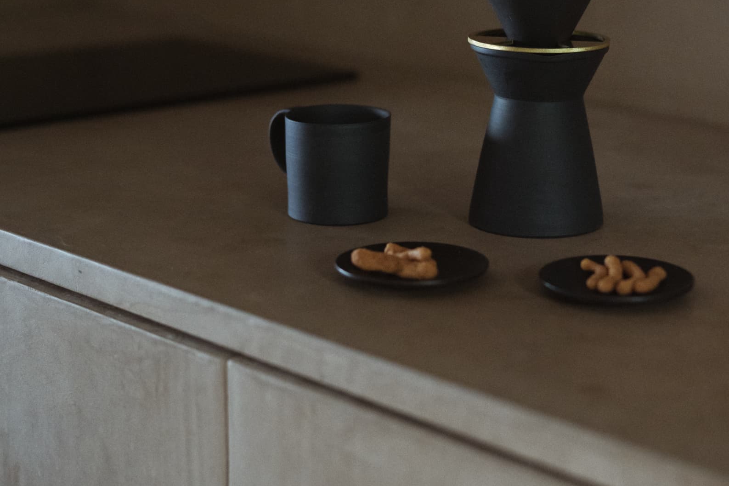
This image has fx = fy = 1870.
- Could you tell me the width of the black ceramic mug @ (334, 162)?
- 0.10 meters
- Let me know the length of the black round plate @ (577, 289).
- 0.11 meters
- Please, the length of the gold metal ring @ (517, 48)?
- 0.12 meters
- The black ceramic mug @ (334, 162) is how far from the camera?
- 1.53 meters
